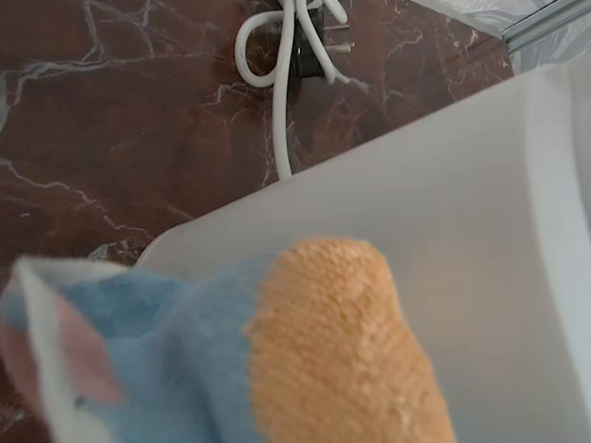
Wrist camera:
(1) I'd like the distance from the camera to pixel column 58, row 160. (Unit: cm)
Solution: Roughly 19.3 cm
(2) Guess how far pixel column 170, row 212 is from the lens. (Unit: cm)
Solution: Roughly 22.4 cm
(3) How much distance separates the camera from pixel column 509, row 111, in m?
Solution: Roughly 0.081 m
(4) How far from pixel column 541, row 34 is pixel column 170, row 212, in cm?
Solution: Roughly 70.7 cm
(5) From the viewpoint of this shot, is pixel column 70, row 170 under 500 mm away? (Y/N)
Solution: Y
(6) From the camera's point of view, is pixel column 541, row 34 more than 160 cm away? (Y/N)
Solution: N
